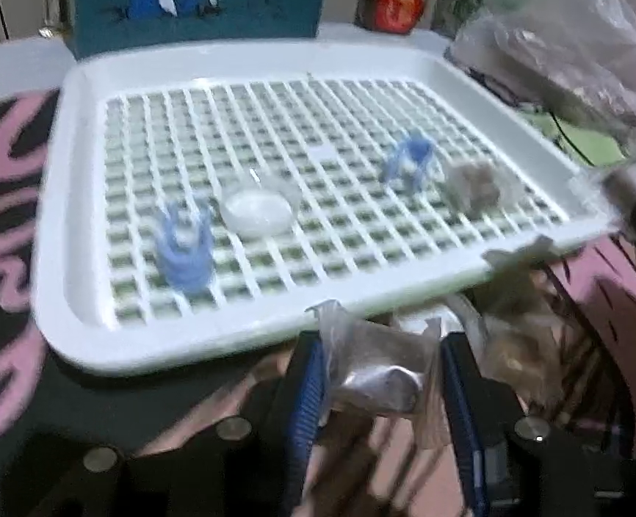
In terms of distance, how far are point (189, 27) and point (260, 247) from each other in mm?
306

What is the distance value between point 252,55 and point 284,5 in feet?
0.440

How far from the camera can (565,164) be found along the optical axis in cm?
26.8

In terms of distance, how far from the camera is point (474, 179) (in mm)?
242

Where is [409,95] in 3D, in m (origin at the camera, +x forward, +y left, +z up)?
(0.357, -0.075, 0.138)

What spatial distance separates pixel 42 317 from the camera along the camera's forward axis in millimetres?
138

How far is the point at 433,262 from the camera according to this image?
0.180 m

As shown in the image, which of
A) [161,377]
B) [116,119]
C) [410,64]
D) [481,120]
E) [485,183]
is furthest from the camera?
[410,64]

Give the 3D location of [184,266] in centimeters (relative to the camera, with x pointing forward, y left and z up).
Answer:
(17.4, 5.3, -0.4)

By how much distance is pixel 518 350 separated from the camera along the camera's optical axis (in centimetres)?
17.8

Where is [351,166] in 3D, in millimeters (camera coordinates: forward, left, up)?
(267, -20, 55)

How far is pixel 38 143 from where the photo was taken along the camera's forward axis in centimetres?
25.9

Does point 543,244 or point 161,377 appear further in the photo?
point 543,244

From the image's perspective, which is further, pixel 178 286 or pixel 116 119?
pixel 116 119

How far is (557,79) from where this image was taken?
391 mm

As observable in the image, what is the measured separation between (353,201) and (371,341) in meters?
0.137

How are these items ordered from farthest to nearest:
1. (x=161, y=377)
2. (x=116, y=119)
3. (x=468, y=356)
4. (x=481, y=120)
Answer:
(x=481, y=120)
(x=116, y=119)
(x=161, y=377)
(x=468, y=356)

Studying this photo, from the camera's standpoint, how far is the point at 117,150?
249 millimetres

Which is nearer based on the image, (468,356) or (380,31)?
(468,356)

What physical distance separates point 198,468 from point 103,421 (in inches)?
4.10

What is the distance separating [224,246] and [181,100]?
0.488 ft

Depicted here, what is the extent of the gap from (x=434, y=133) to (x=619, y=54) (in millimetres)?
274

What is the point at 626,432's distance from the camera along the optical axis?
0.548ft
